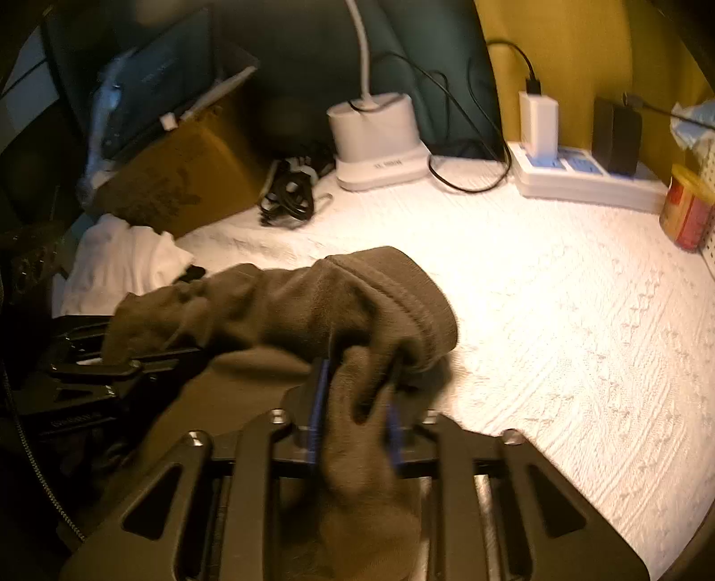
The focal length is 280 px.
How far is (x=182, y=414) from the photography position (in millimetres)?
128

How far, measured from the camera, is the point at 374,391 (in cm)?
10.7

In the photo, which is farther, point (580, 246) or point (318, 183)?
point (318, 183)

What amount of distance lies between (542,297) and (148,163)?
37.9cm

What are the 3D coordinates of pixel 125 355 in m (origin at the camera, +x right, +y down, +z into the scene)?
(-0.150, 0.042, 0.131)

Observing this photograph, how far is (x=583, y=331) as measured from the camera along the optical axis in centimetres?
11.4

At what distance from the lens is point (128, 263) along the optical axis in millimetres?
226

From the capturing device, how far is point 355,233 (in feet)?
0.71

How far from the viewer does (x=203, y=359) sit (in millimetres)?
149

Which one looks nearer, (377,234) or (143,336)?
(143,336)

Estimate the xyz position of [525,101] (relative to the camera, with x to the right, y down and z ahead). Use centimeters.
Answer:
(15.0, -16.5, 16.2)

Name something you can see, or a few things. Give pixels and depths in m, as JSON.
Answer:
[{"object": "white textured tablecloth", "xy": [558, 313], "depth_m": 0.126}]

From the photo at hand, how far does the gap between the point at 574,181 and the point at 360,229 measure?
0.19 metres

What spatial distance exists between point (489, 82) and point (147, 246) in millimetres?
388

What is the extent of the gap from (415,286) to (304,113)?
29.2 cm

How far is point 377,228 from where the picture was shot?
0.21 m

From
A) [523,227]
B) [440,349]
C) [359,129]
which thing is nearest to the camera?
[440,349]

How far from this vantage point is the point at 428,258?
180 mm
